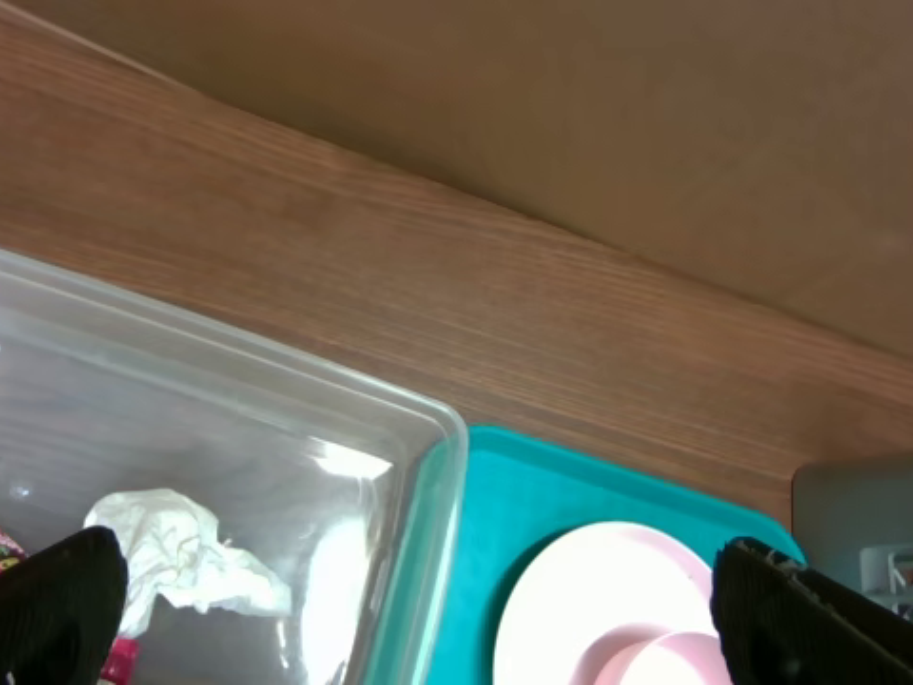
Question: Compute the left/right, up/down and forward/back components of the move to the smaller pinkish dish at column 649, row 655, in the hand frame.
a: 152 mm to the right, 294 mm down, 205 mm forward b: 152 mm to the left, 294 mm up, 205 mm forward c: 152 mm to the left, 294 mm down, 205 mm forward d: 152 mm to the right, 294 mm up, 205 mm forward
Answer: a

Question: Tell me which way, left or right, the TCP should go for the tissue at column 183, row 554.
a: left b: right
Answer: a

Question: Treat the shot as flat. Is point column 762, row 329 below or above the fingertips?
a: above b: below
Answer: a

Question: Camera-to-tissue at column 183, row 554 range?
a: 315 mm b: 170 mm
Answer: a

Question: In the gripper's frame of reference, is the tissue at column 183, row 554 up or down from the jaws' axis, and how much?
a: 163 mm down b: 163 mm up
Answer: a

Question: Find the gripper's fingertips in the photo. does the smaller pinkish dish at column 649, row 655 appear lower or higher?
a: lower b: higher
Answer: a

